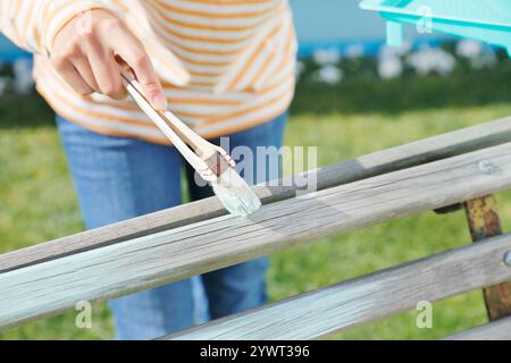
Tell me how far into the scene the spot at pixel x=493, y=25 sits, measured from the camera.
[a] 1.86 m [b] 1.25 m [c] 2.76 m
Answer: b
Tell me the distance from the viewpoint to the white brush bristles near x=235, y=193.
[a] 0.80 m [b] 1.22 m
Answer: b
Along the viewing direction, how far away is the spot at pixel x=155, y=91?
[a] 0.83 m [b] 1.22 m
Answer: b
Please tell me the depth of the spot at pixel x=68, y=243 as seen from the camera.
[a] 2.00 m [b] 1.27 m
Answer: b
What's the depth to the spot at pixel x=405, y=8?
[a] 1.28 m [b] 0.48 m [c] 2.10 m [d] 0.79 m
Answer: a
